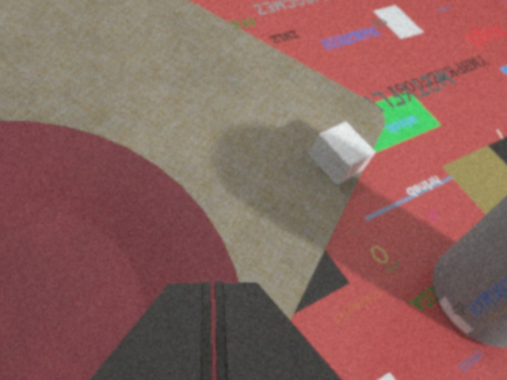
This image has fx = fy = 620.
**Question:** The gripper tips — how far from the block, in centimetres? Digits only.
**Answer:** 31.2

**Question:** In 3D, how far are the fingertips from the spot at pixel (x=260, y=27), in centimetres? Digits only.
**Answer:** 42.6

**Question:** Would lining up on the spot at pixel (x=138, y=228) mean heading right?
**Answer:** No

